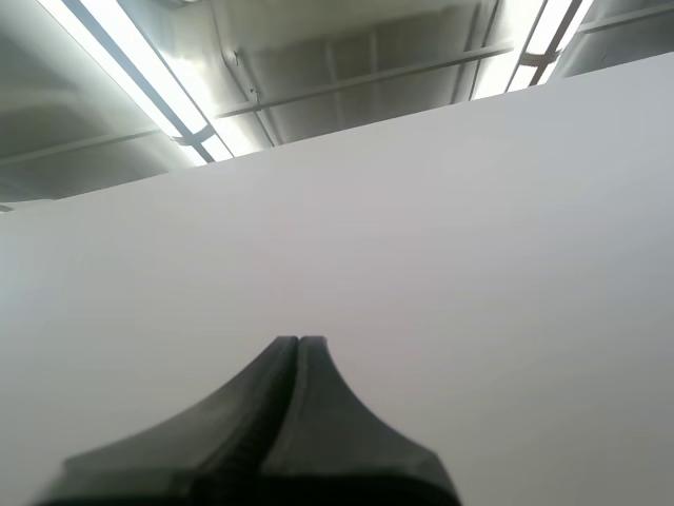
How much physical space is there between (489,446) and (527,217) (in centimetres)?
23.7

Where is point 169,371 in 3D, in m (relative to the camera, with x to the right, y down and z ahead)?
(-0.180, 0.123, 0.418)

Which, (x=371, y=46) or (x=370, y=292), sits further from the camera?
(x=371, y=46)

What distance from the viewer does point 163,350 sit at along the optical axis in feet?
1.41

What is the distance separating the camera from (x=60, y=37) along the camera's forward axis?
1.75 m

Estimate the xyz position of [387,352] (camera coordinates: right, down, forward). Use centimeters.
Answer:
(4.0, 9.6, 39.1)

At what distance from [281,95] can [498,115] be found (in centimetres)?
223.3

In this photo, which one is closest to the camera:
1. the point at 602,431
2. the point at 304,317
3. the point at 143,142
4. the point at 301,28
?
the point at 602,431

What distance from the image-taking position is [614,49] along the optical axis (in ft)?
8.74

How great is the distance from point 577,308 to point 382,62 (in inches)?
90.81

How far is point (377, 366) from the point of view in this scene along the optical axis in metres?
0.38

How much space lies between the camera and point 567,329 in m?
0.38

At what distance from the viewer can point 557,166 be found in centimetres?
46.6

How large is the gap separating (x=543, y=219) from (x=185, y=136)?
2.32 metres

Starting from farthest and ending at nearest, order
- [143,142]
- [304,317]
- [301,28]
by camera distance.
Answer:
1. [143,142]
2. [301,28]
3. [304,317]

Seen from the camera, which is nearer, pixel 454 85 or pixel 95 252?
pixel 95 252

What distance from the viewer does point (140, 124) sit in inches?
95.66

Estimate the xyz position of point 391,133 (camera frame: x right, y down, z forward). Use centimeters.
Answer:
(5.8, -14.8, 51.2)

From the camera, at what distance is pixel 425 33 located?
221.2 centimetres

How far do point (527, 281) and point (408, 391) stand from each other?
160 millimetres

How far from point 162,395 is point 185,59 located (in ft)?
6.89

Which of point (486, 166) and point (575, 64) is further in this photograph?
point (575, 64)

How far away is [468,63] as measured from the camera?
253.4 centimetres
